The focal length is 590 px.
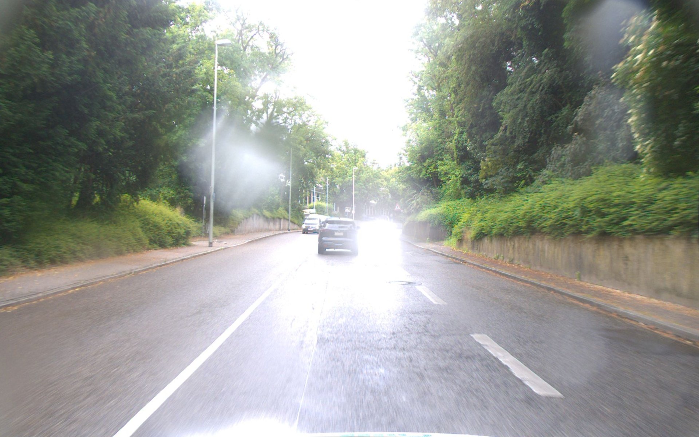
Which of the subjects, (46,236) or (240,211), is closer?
(46,236)

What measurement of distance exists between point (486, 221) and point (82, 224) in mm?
15647

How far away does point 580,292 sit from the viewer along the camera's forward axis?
1308 centimetres

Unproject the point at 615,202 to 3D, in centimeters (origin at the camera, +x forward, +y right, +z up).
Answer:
(1320, 585, 27)

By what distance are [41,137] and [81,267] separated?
3.98 metres

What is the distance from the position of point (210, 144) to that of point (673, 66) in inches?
1218

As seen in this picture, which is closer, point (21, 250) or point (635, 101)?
point (635, 101)

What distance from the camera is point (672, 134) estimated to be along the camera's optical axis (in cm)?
1184

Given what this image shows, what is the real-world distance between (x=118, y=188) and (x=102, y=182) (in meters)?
0.60

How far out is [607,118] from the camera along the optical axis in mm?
17566

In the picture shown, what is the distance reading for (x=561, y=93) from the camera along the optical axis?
2194cm

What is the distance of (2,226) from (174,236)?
1349 cm

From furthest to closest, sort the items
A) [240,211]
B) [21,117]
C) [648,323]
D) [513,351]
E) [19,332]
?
[240,211]
[21,117]
[648,323]
[19,332]
[513,351]

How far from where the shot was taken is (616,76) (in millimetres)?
11927

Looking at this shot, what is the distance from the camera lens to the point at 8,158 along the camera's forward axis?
45.3 ft

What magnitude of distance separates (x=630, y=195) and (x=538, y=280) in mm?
3660

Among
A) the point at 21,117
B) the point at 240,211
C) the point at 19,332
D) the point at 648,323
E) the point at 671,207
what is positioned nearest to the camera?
the point at 19,332

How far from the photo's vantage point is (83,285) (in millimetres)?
13441

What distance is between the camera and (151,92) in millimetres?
21009

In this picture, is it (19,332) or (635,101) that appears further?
(635,101)

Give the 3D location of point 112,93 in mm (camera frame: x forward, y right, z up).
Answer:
(17407, -7190, 3432)

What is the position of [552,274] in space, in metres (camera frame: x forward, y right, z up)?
(17.12, 5.74, -1.66)

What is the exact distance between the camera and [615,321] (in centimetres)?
979
